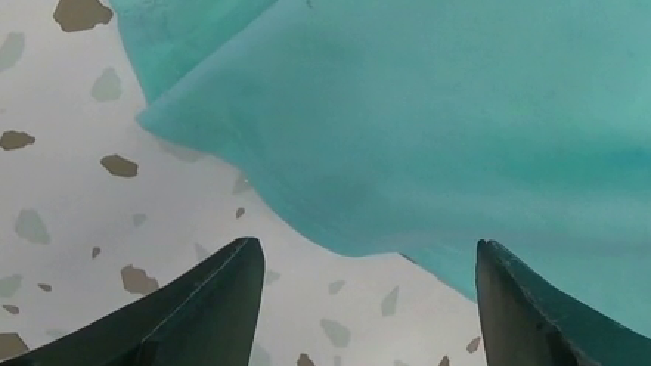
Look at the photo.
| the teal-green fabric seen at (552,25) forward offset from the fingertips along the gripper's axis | 10.5 centimeters |
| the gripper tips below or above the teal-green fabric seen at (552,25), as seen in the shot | below |
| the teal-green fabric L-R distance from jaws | 6.9 centimeters right |
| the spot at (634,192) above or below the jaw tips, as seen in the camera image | above |
